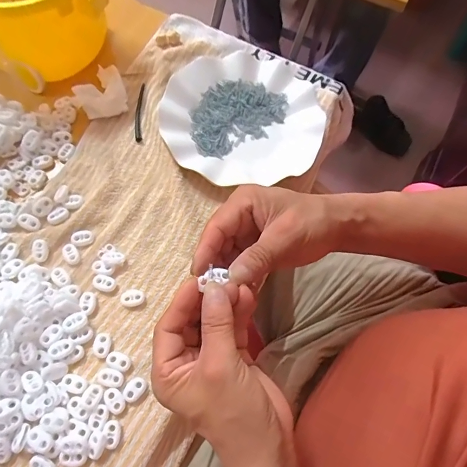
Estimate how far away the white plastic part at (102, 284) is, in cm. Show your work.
Endpoints: (92, 283), (116, 284)
Real size: about 2.4 cm
Apparent size = sqrt((116 - 92)^2 + (284 - 283)^2) = 24 px
Focal length: about 350 px
Depth = focal length * real size / apparent size = 350 * 2.4 / 24 = 35.0 cm
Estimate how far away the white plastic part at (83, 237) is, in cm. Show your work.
Endpoints: (70, 239), (93, 239)
Real size: about 2.4 cm
Apparent size = 93 - 70 = 23 px
Depth = focal length * real size / apparent size = 350 * 2.4 / 23 = 36.5 cm
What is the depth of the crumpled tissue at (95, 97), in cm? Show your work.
Endpoints: (72, 91), (126, 91)
Real size: about 6.3 cm
Apparent size = 126 - 72 = 54 px
Depth = focal length * real size / apparent size = 350 * 6.3 / 54 = 40.8 cm
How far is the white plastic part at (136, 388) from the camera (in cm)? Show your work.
Endpoints: (144, 379), (125, 400)
Real size: about 2.5 cm
Apparent size = sqrt((144 - 125)^2 + (400 - 379)^2) = 28 px
Depth = focal length * real size / apparent size = 350 * 2.5 / 28 = 31.2 cm
